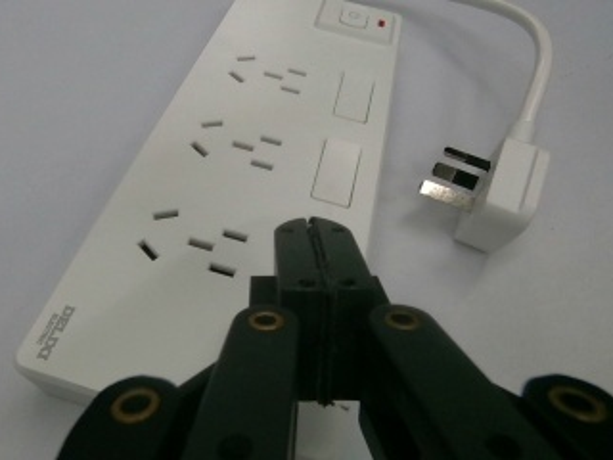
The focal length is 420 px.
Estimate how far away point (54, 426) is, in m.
0.119
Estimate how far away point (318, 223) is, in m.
0.105
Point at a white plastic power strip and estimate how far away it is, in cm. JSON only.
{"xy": [259, 158], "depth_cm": 15.0}
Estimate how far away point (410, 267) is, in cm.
16.0
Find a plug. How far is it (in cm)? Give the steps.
Pixel: (493, 188)
Endpoints: (459, 240), (502, 142)
Apparent size = sqrt((502 - 459)^2 + (240 - 142)^2) = 107 px
Physical size ≈ 3.9 cm
Distance from the camera = focal length * physical size / apparent size = 420 * 3.9 / 107 = 15.3 cm
